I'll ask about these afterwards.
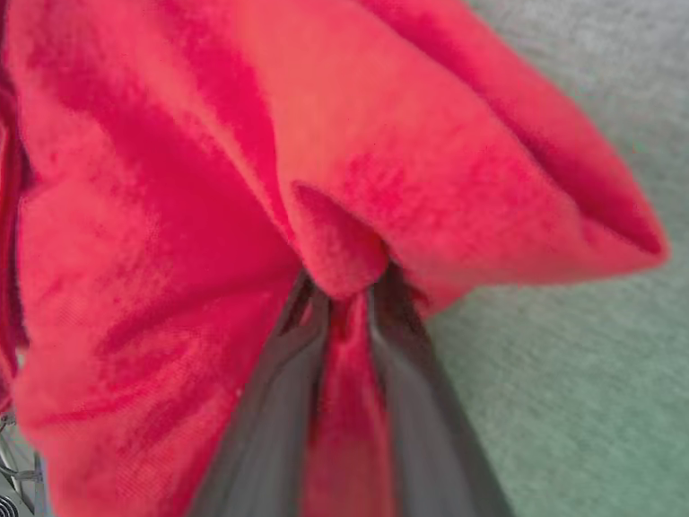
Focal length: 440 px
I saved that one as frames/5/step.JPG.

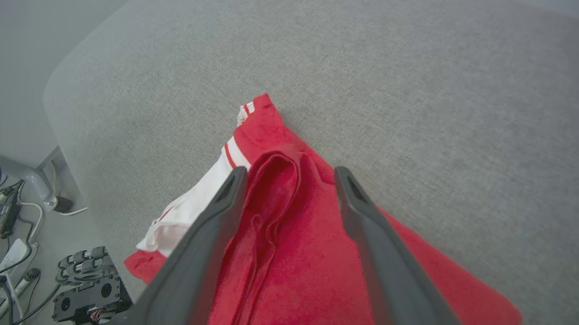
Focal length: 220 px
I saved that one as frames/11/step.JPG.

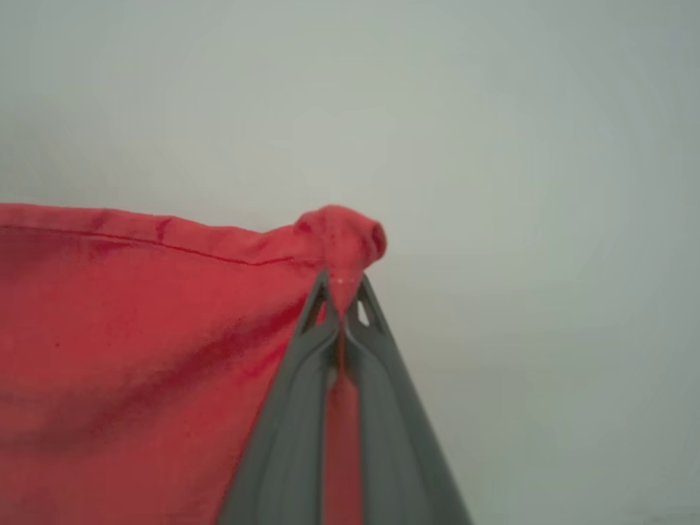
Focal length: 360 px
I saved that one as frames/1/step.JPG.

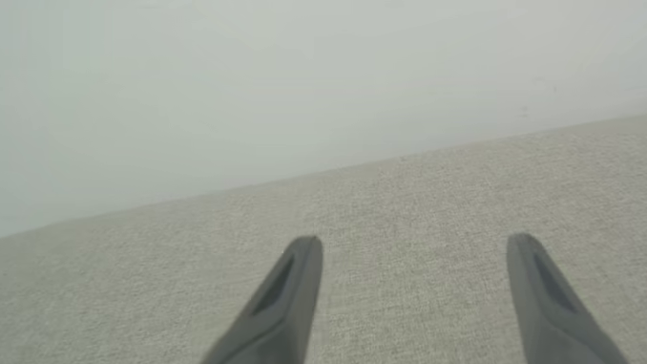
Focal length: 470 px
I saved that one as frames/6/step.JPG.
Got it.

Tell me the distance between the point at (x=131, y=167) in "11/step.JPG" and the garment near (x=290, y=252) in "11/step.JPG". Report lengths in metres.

0.205

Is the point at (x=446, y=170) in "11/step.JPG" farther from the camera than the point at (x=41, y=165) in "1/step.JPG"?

no

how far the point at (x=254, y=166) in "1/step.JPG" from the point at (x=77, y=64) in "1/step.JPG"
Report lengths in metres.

0.172

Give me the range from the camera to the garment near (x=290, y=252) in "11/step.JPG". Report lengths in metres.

0.143

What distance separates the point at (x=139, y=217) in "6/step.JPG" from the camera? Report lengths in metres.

0.407

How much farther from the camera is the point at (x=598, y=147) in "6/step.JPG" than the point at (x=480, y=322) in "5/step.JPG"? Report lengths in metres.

0.226

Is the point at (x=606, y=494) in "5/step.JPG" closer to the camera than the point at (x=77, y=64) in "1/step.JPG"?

yes

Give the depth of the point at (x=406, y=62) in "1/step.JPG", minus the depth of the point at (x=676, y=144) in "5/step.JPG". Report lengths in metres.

0.200

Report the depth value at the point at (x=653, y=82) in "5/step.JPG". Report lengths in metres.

0.073

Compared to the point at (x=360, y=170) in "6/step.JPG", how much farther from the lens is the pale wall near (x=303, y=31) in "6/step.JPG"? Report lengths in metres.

0.143

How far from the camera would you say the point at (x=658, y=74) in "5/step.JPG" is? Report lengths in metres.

0.072

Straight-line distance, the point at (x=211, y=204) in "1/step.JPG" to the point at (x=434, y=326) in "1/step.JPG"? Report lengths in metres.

0.216

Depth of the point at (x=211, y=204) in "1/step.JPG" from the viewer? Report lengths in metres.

0.300

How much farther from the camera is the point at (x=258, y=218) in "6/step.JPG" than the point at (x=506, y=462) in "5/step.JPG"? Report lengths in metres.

0.251

